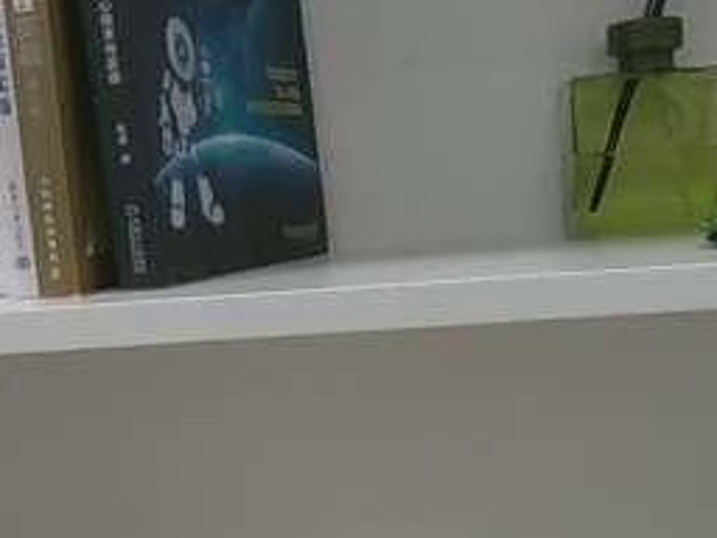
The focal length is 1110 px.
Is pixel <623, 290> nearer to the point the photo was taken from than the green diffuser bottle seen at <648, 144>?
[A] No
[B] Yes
[B] Yes
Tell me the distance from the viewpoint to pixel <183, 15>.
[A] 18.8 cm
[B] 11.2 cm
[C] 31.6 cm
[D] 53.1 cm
[D] 53.1 cm
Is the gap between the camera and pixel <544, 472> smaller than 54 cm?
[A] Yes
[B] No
[B] No
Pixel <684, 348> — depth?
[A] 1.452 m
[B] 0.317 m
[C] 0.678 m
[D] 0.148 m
[C] 0.678 m
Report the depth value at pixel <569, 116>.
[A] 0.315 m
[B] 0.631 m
[B] 0.631 m
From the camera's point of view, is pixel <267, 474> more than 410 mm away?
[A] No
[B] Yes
[B] Yes
